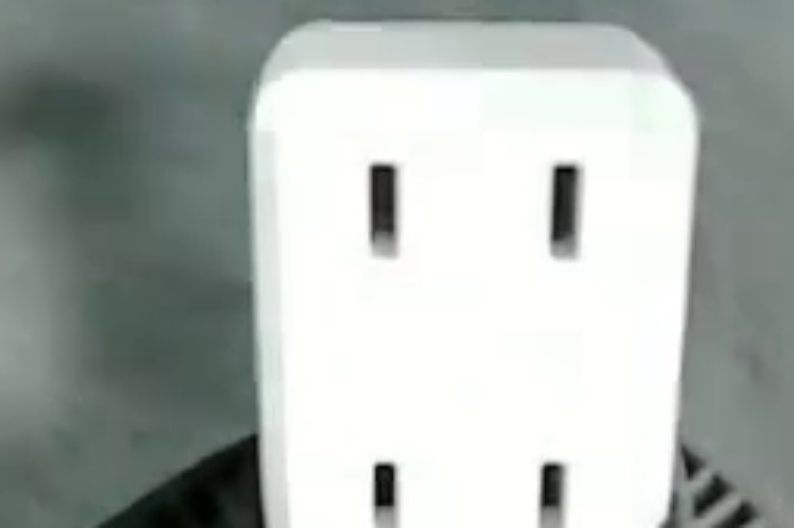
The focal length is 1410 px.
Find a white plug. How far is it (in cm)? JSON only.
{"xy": [467, 189], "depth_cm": 10.1}
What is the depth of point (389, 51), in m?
0.10
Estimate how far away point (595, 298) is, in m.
0.10
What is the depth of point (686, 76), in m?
0.14
